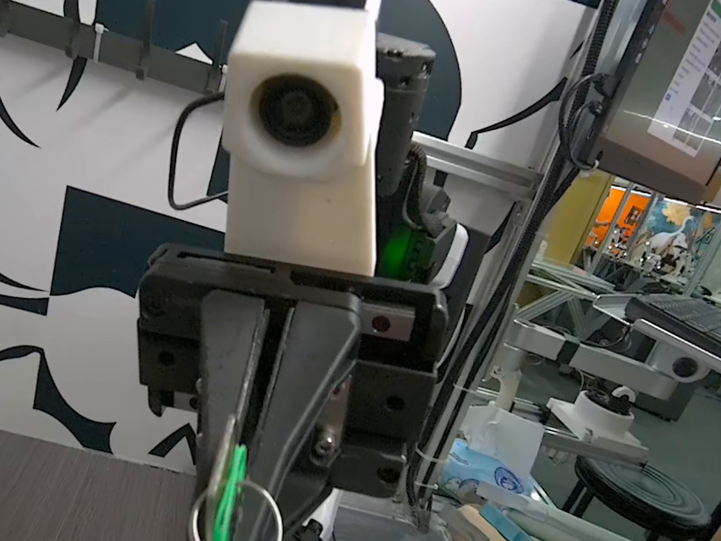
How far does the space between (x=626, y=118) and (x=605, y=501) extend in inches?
48.70

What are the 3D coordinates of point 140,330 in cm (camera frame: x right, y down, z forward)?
(-7.3, 1.8, 17.7)

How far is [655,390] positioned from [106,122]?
2.398 ft

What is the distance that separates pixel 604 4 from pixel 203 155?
46.5 cm

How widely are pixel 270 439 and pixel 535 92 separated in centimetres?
67.4

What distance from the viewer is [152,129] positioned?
650 mm

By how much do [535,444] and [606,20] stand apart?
531 mm

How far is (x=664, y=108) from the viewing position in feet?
2.17

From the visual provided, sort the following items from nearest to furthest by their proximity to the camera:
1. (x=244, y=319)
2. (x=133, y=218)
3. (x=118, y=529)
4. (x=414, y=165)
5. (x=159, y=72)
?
(x=244, y=319) → (x=414, y=165) → (x=118, y=529) → (x=159, y=72) → (x=133, y=218)

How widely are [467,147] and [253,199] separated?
566 millimetres

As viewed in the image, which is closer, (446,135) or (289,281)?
(289,281)

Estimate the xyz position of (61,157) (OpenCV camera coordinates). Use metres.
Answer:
(-0.355, -0.126, 0.635)

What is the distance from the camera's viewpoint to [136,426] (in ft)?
2.39

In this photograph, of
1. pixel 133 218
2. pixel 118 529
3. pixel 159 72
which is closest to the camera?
pixel 118 529

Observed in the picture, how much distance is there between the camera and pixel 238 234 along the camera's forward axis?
18.4cm

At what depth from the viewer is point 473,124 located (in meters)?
0.73

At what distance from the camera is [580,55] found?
0.73 metres

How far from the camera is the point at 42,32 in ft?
1.91

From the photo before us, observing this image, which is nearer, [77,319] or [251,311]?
[251,311]

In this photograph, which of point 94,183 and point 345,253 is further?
point 94,183

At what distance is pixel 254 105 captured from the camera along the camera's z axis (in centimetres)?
13.8

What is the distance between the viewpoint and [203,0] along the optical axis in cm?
63.3

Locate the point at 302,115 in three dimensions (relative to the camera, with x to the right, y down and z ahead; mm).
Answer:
(-15, -34, 140)
